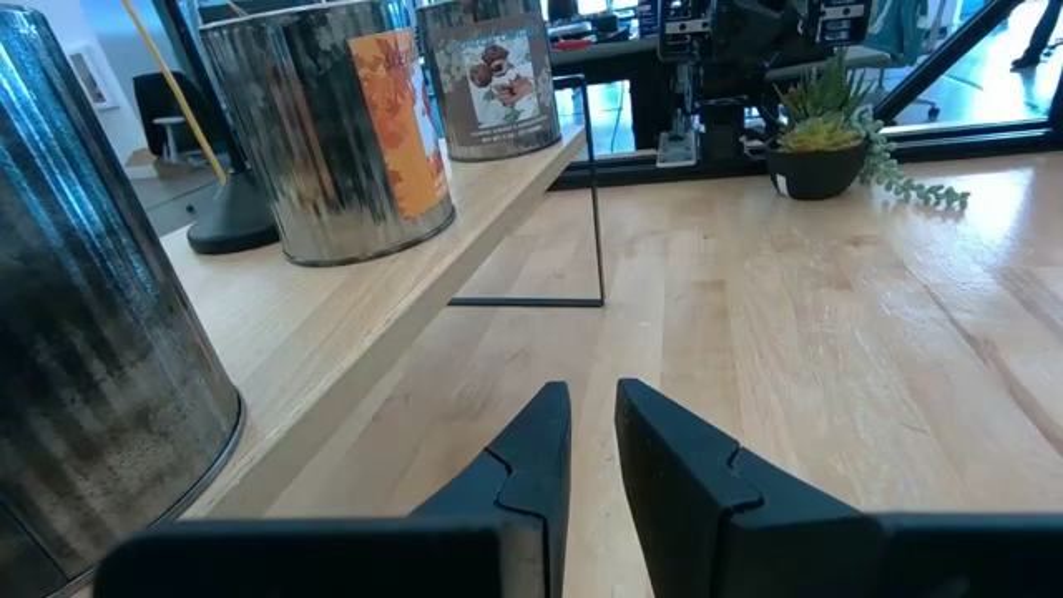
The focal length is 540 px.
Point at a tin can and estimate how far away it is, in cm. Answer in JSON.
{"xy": [316, 63], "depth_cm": 17.2}
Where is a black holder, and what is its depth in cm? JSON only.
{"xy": [504, 301], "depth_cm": 47.7}
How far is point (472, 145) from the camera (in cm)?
31.9
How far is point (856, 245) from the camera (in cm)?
47.0
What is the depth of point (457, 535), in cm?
3.5
